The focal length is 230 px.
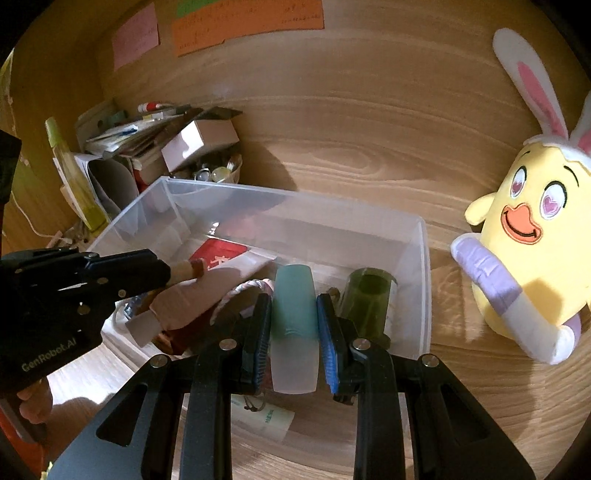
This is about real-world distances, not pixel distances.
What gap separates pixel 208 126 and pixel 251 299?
0.194m

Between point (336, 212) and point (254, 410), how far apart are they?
0.151 metres

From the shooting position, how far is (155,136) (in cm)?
22.3

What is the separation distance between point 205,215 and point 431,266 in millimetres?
243

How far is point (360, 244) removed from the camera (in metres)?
0.181

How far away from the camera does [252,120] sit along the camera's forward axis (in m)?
0.250

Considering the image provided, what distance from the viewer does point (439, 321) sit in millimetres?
162

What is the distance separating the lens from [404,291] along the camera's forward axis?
14.3cm

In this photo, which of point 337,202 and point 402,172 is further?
point 402,172

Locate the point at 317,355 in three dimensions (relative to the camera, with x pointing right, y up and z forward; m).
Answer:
(0.013, -0.053, 0.099)

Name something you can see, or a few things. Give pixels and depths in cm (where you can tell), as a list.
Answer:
- dark green cup (365, 300): 14.4 cm
- clear bin (422, 281)
- teal bottle (295, 324): 10.3 cm

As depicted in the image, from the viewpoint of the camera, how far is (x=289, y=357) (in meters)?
0.099

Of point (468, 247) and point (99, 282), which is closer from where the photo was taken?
point (99, 282)

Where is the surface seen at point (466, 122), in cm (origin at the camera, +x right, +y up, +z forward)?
(17.3, 12.1, 15.0)

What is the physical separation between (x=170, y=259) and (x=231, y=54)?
252 mm

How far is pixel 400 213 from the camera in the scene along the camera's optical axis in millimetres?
150

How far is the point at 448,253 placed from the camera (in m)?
0.212

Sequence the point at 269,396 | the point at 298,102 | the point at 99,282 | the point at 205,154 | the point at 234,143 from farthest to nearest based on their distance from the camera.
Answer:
the point at 234,143, the point at 205,154, the point at 298,102, the point at 269,396, the point at 99,282
